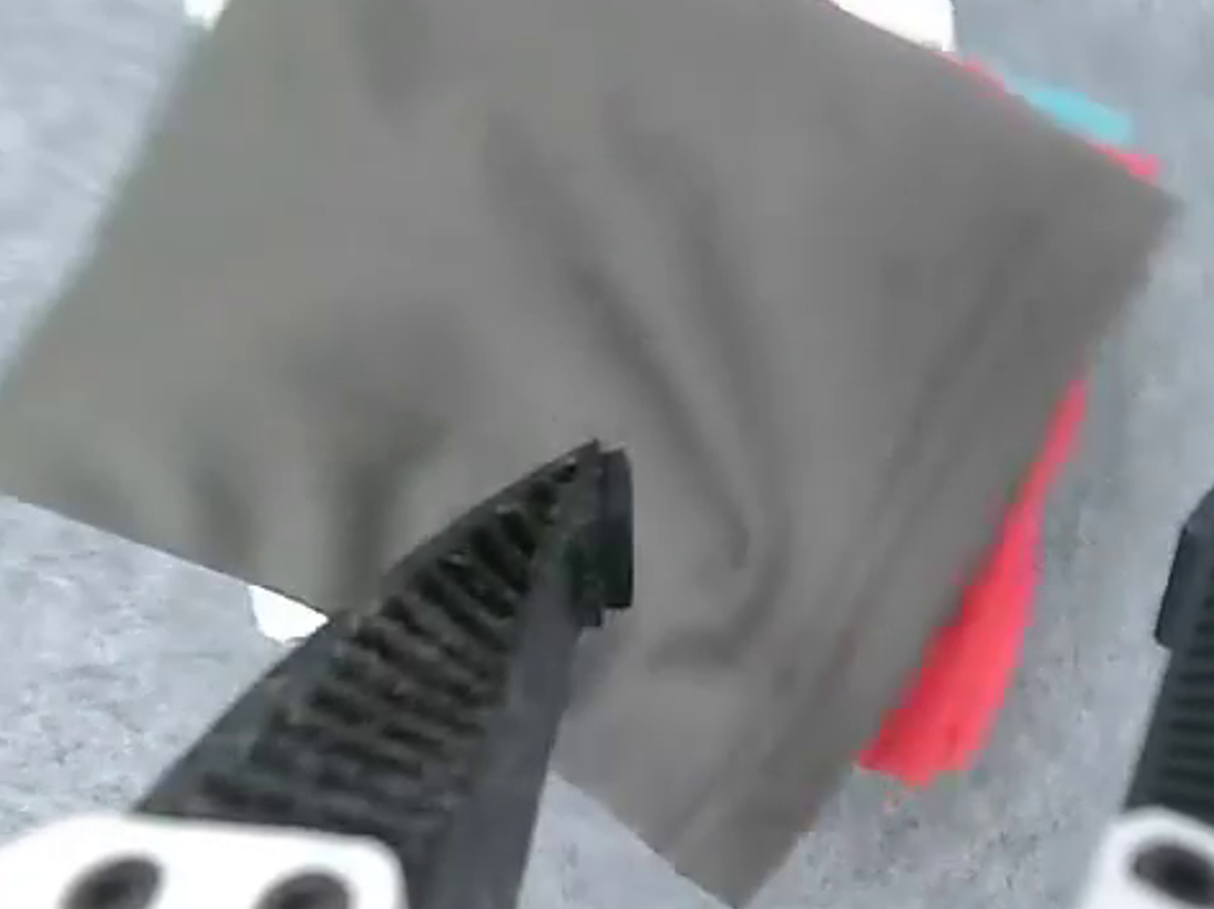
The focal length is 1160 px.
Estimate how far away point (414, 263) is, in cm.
21.1
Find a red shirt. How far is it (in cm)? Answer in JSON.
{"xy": [986, 650], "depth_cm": 22.5}
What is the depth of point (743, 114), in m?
0.215
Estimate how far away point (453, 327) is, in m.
0.212
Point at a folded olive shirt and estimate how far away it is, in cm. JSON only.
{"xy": [565, 263], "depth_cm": 21.6}
